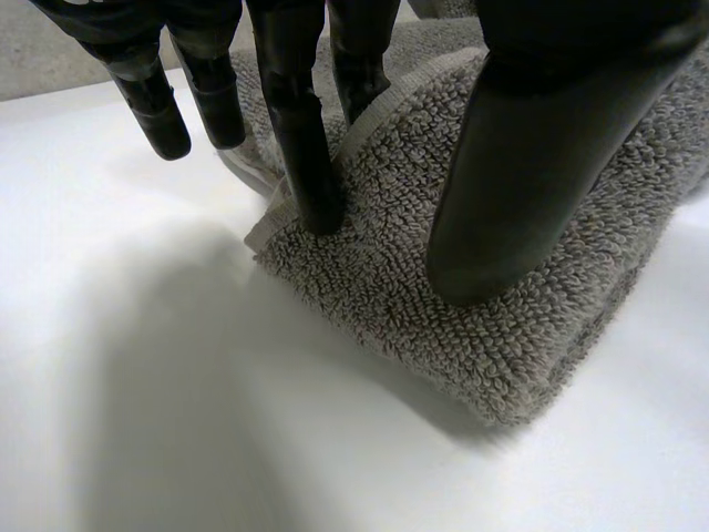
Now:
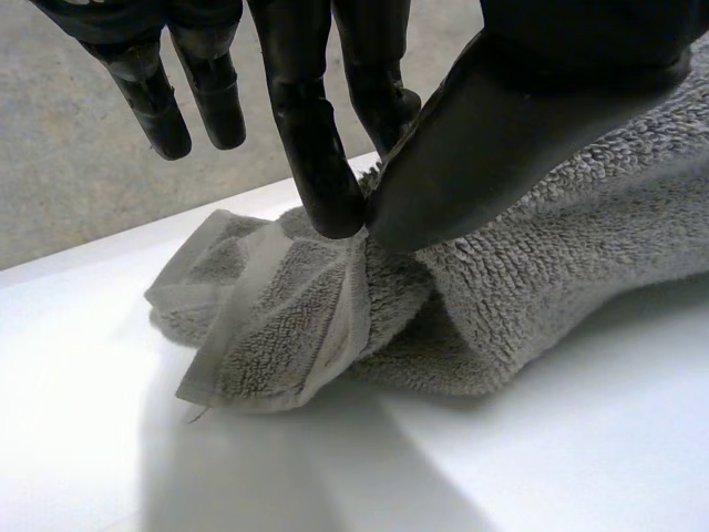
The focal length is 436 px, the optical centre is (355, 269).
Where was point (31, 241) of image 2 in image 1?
out of view
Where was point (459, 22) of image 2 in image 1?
out of view
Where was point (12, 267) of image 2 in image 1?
out of view
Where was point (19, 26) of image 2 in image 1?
out of view
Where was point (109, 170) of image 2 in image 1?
out of view
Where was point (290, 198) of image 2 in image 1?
hidden
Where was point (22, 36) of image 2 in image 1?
out of view
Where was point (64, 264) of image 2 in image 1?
out of view
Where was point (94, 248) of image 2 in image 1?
out of view
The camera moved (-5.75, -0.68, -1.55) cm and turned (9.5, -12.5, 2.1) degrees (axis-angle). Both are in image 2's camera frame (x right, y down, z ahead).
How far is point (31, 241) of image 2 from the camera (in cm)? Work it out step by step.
Match in image 1: out of view, so can't triangulate
Depth ~ 57.7 cm
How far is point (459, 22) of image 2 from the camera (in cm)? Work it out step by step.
Match in image 1: out of view, so can't triangulate
Depth ~ 76.4 cm
